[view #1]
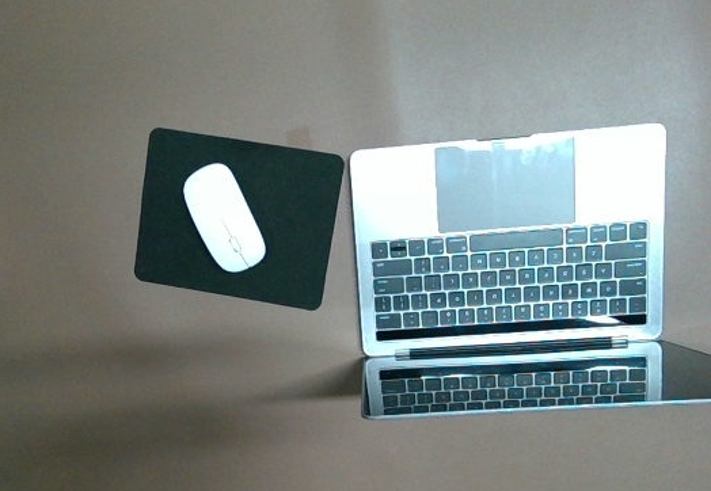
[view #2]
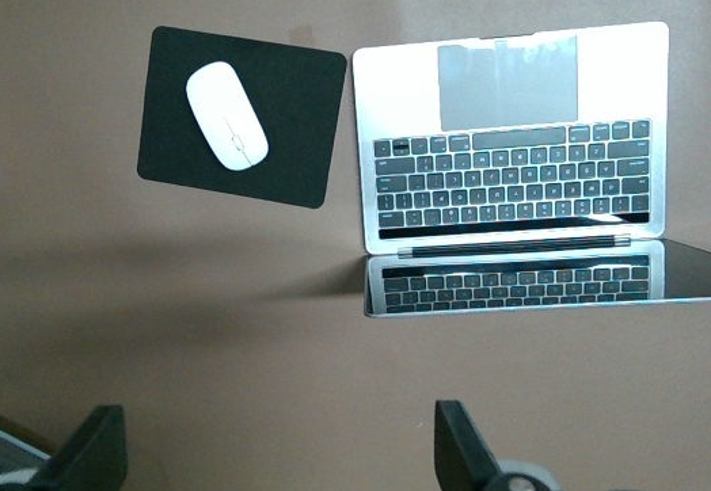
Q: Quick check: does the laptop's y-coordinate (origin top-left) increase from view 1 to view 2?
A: No.
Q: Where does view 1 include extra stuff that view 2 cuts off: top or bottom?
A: Top.
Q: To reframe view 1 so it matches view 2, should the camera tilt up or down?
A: Down.
